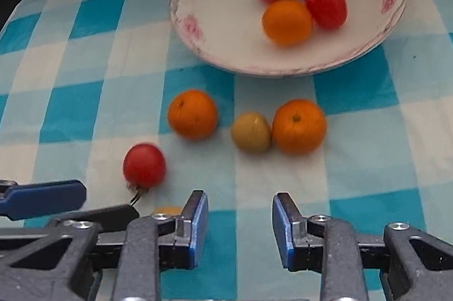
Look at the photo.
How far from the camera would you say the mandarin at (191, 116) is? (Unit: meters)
Around 0.222 meters.
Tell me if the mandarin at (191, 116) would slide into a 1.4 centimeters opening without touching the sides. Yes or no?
No.
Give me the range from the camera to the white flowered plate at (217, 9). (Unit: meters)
0.284 meters from the camera.
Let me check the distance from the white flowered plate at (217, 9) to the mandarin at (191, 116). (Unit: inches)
Around 4.2 inches.
